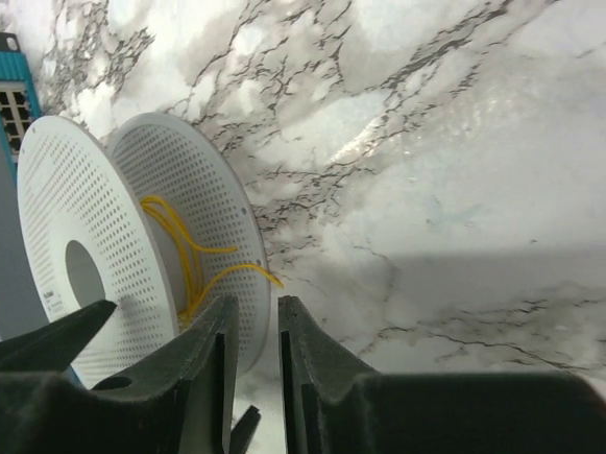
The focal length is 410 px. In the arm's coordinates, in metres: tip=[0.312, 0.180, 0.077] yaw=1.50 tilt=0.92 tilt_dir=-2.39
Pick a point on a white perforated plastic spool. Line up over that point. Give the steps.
White perforated plastic spool: pixel (164, 157)
Where the gripper would land: (355, 265)
Gap right in the image ≈ -0.146 m
Gap up in the image ≈ 0.045 m
Image right, in the arm's axes = (cos(yaw), sin(yaw)) = (cos(1.50), sin(1.50)) = (0.071, 0.997)
Image up, in the arm's axes = (-sin(yaw), cos(yaw)) = (-0.997, 0.071)
Move = gap right * image right + gap up * image up = -0.146 * (0.071, 0.997) + 0.045 * (-0.997, 0.071) = (-0.055, -0.142) m
Target = tip + move = (0.312, 0.180) + (-0.055, -0.142) = (0.257, 0.038) m
Length of the move = sqrt((-0.055)^2 + (-0.142)^2) = 0.152 m
Already lined up (within 0.02 m)? 0.152 >= 0.02, so no
